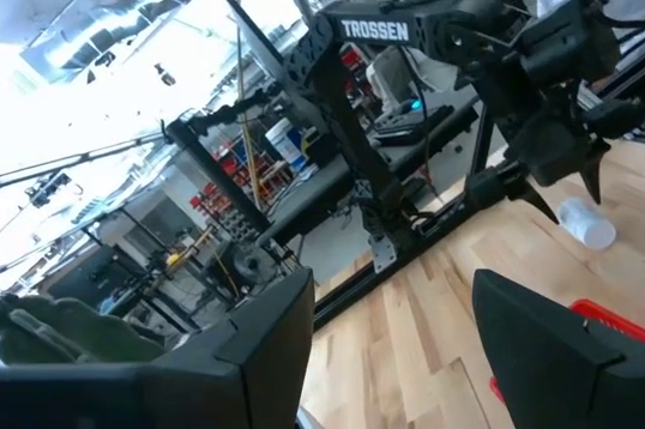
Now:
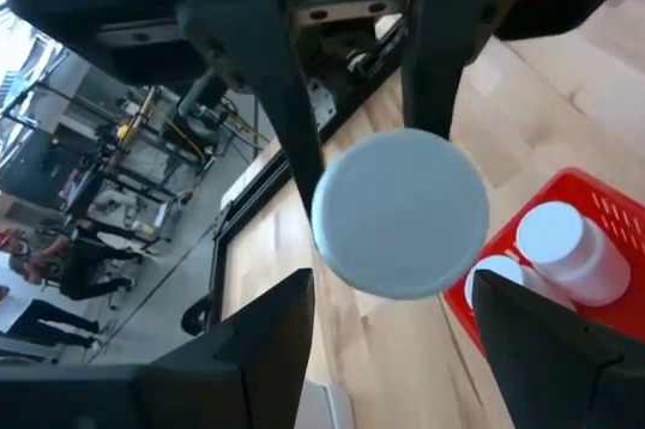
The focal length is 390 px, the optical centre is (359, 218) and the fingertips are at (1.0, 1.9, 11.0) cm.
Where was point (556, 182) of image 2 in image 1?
[575, 307]
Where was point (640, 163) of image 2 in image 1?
[636, 308]
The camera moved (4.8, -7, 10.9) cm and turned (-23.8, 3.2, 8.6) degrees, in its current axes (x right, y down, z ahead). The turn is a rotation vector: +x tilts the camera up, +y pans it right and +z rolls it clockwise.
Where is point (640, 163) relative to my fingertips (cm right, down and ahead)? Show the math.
Same point in image 1: (636, 308)
Lens distortion: small
With the camera's turn undone = (636, 308) rotated by (23.8, -3.2, -8.6) degrees = (606, 104)
Disparity in y = 104 - 163 = -59 px
Pixels from centre = 104 - 218 = -114 px
Depth = (focal length · move down - pixels from centre · move ahead) / disparity = (390 · (-7) - (-114) · 10.9) / (-59) = (-2730 - (-1242.6)) / (-59) = -1487.4 / (-59) = 25.2 cm
Right of the camera ≈ 18.4 cm
Down from the camera ≈ -3.6 cm
Offset = (right, down, depth) - fingertips = (18.4, -3.6, 25.2) - (1.0, 1.9, 11.0) = (17.4, -5.5, 14.2) cm
Between the fingers? no
